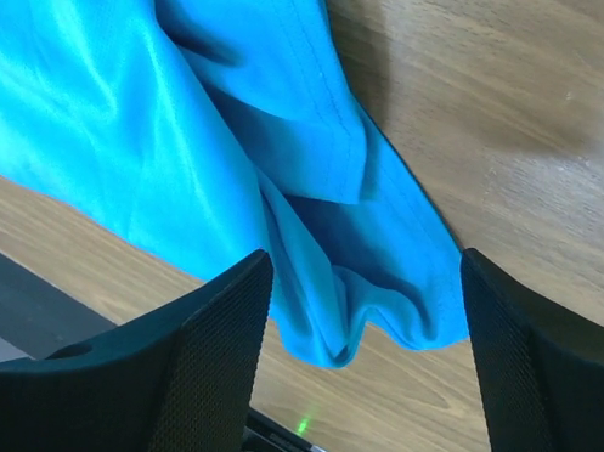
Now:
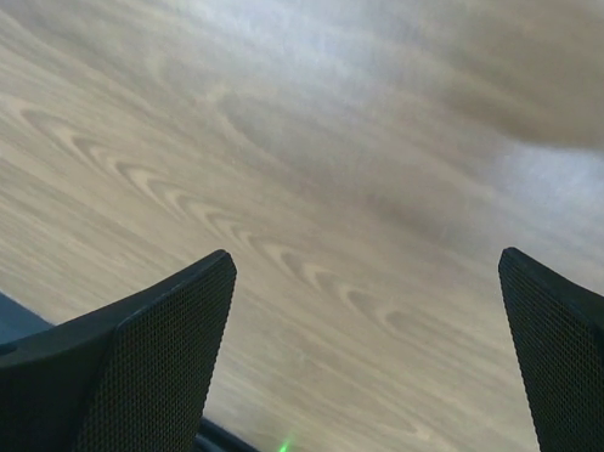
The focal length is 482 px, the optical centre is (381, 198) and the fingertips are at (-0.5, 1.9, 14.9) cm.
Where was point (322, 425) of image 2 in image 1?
[347, 399]
